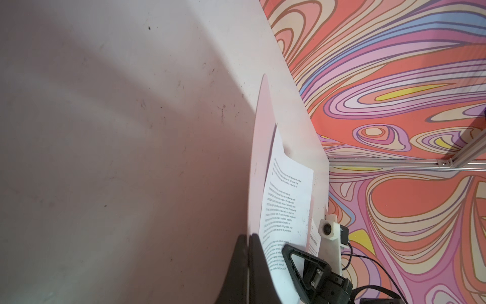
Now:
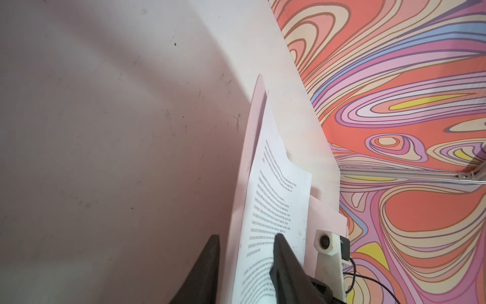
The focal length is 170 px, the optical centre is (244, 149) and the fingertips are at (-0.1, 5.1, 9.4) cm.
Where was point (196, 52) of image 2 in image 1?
[174, 37]
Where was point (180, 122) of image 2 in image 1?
[158, 113]
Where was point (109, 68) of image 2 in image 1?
[72, 52]
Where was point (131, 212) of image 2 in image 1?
[105, 211]
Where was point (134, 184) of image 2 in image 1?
[108, 181]
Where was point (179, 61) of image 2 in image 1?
[154, 47]
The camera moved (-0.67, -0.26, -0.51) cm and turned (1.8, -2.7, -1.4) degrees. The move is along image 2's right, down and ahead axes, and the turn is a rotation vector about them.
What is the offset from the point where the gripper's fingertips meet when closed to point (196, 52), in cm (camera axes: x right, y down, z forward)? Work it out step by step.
In image 1: (174, 37)
Lens distortion: small
Without the rotation = (174, 37) rotated by (-1.8, 2.7, 1.4) degrees = (187, 45)
Disparity in x = 187 − 196 = -9 px, too small to triangulate
Depth by eye ≈ 15.7 cm
Right of the camera ≈ -4.5 cm
Down from the camera ≈ -8.4 cm
From the fingertips = (right, down, depth) − fingertips = (-4.5, -8.4, 15.7) − (-0.1, 5.1, 9.4) = (-4.4, -13.5, 6.3) cm
If I closed now, would that point be between the fingertips? no
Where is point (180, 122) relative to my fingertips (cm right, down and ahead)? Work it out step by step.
In image 1: (158, 113)
Lens distortion: small
Without the rotation = (158, 113) rotated by (-1.8, 2.7, 1.4) degrees = (169, 117)
Disparity in x = 169 − 180 = -11 px
Pixels from centre = 169 − 244 = -75 px
Depth = (focal length × move right − pixels from centre × move ahead) / disparity = (170 × (-0.67) − (-75) × (-0.51)) / (-11) = (-113.9 − 38.25) / (-11) = -152.15 / (-11) = 13.8 cm
Right of the camera ≈ -5.2 cm
Down from the camera ≈ -2.0 cm
From the fingertips = (right, down, depth) − fingertips = (-5.2, -2.0, 13.8) − (-0.1, 5.1, 9.4) = (-5.1, -7.1, 4.4) cm
If I closed now, would that point be between the fingertips? no
